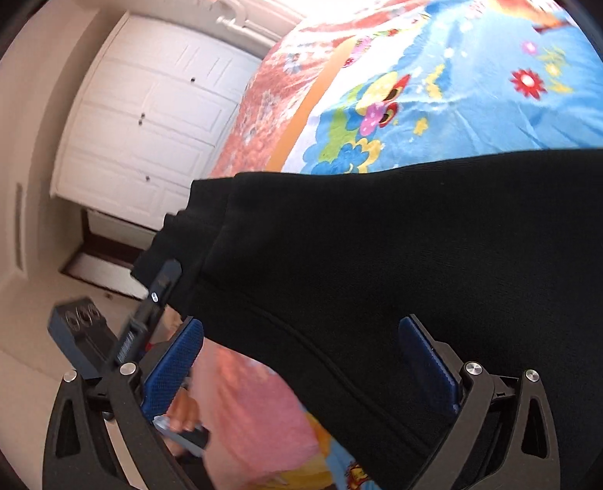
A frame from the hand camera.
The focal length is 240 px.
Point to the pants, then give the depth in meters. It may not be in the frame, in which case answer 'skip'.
(377, 247), 0.171 metres

